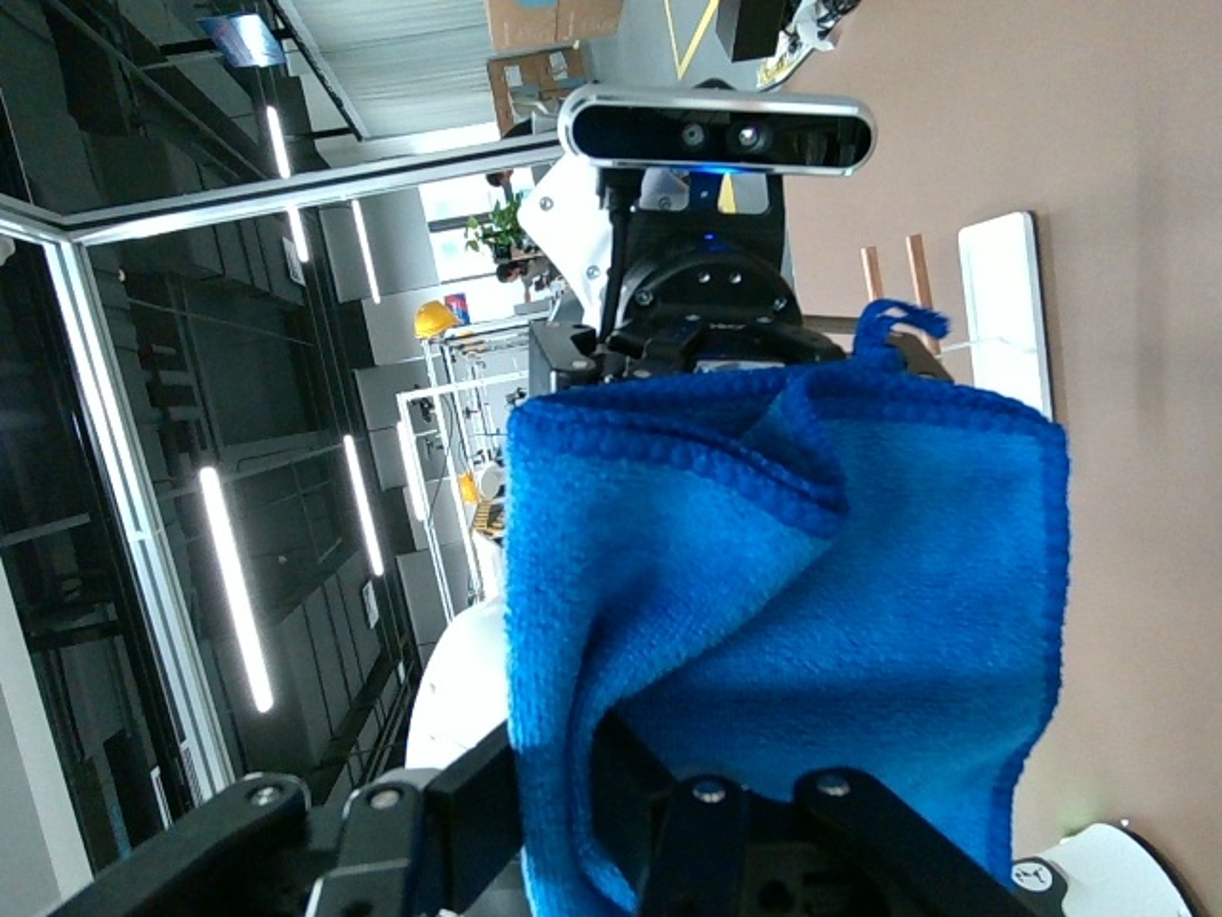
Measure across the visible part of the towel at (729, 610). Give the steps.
True size ≈ 10.6 cm
Edges: (507, 631), (1066, 580)
Size in pixels = √((1066 − 507)² + (631 − 580)²) = 561 px
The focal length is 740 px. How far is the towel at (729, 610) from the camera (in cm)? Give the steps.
Distance = focal length × true size / size in pixels = 740 × 10.6 / 561 = 14.0 cm
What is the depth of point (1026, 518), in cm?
13.9
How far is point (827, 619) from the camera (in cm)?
14.0
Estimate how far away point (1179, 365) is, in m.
0.580
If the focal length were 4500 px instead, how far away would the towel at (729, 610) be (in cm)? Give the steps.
Distance = focal length × true size / size in pixels = 4500 × 10.6 / 561 = 85.0 cm
